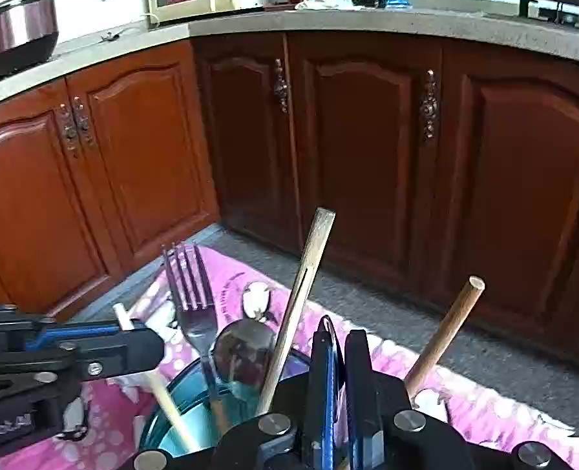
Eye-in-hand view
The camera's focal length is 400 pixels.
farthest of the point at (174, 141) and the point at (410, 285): The point at (174, 141).
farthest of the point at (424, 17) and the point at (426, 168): The point at (426, 168).
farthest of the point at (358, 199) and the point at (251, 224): The point at (251, 224).
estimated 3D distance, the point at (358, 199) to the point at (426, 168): 23 centimeters.
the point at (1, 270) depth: 89 centimeters.
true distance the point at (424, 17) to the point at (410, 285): 69 centimeters.
